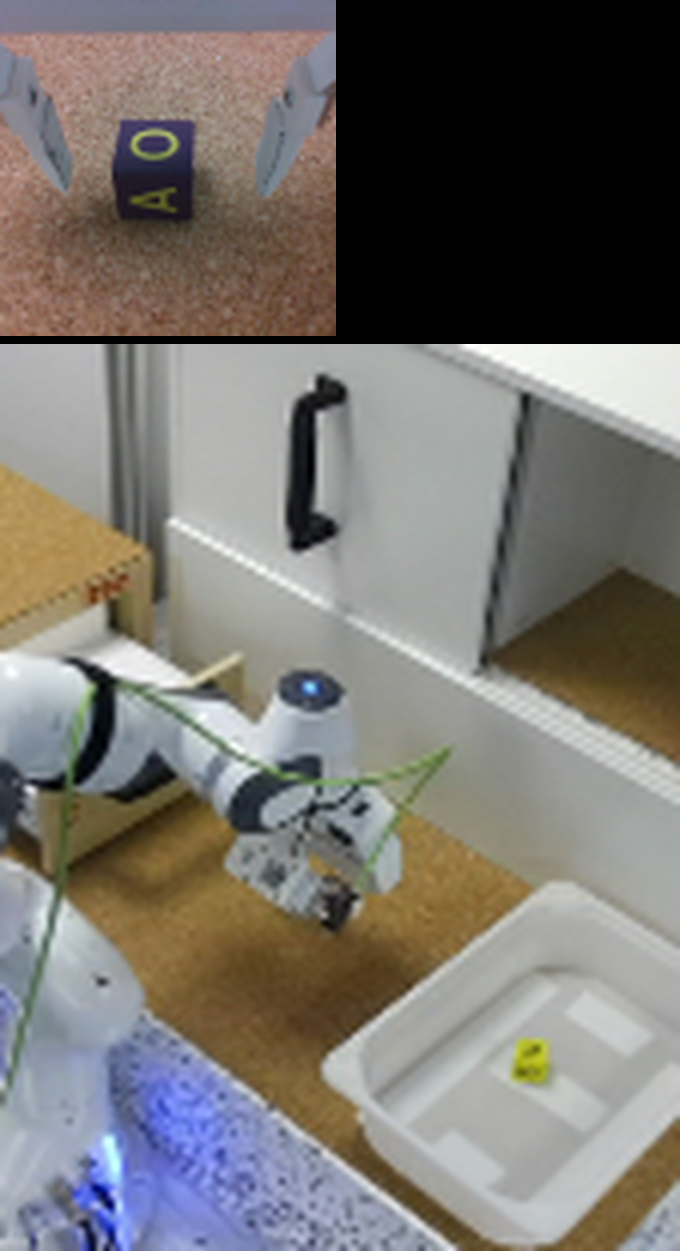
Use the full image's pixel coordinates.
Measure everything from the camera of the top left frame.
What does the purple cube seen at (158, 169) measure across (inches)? That'd be about 1.1 inches.
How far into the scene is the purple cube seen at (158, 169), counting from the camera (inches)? 6.3 inches, roughly.
